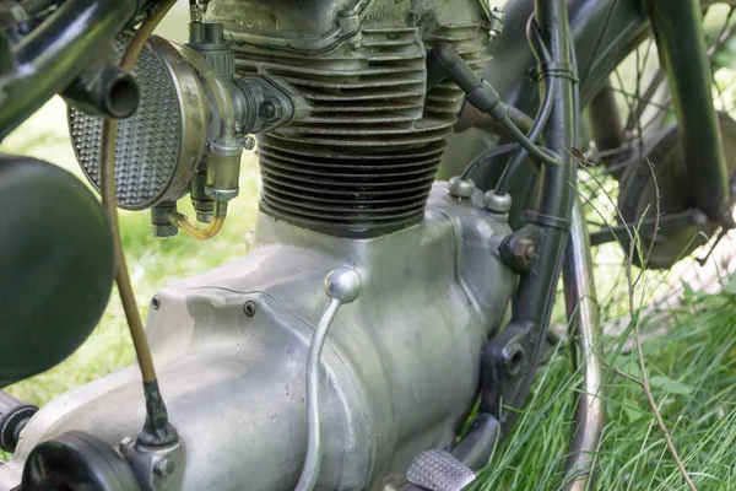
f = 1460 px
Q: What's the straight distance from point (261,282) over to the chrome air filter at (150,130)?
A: I get 0.18 m.
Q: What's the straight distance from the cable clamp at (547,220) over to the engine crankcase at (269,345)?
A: I get 0.30 m.
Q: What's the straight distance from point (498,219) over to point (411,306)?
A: I get 0.16 m.
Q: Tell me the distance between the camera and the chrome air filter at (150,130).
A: Close to 1.04 m.
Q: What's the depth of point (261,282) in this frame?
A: Approximately 1.16 m.
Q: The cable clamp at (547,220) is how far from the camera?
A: I'd say 1.29 m.
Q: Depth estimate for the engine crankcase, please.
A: It's about 1.12 m away.
